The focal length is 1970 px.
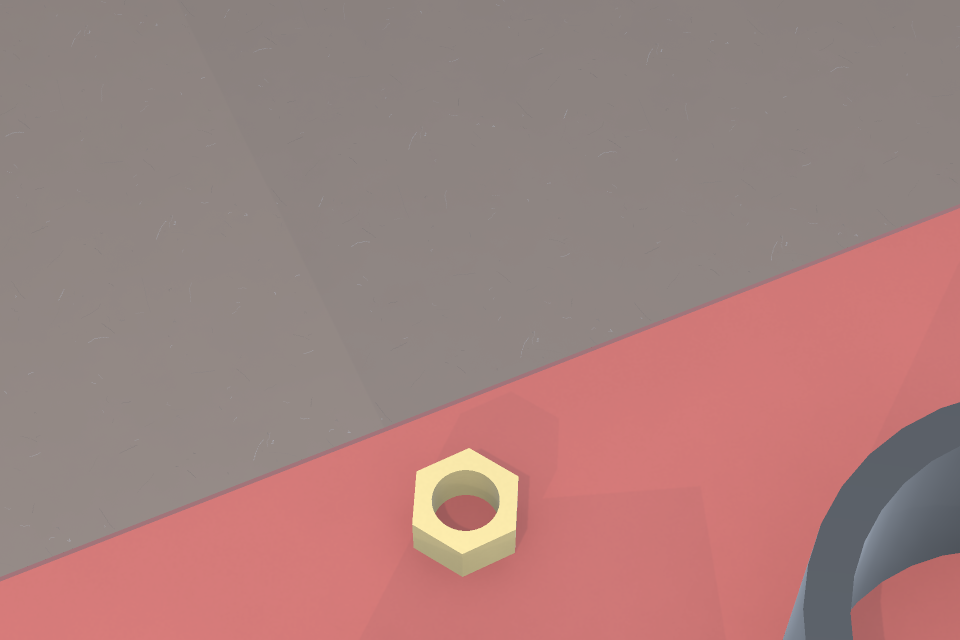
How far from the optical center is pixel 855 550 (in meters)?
0.32

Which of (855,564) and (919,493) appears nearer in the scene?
(855,564)

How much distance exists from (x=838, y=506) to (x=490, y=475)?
73mm

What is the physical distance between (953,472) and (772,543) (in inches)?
1.81

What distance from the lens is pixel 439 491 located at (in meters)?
0.37

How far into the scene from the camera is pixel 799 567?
0.37 metres

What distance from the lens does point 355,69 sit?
5.146 feet

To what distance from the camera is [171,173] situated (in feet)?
4.96

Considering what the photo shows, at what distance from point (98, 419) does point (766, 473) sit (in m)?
1.07

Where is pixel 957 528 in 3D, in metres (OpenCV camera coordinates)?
(0.088, 0.038, 0.363)

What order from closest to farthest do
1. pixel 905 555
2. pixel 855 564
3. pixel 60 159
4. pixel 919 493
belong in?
pixel 855 564 → pixel 919 493 → pixel 905 555 → pixel 60 159

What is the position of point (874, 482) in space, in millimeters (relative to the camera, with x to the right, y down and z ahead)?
(66, 27, 327)

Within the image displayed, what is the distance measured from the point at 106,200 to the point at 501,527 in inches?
46.41

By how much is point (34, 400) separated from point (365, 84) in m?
0.37

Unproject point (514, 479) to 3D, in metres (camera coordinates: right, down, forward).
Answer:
(0.006, 0.030, 0.370)

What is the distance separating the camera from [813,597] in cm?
31.6

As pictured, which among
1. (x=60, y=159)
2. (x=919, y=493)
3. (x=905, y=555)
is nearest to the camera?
(x=919, y=493)

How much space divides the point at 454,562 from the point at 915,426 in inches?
3.53

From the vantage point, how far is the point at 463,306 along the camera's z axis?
144.9 centimetres

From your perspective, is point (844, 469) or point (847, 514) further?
point (844, 469)

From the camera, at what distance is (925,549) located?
1.203ft

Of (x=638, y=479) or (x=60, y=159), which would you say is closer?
(x=638, y=479)

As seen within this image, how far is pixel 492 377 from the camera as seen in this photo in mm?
1416
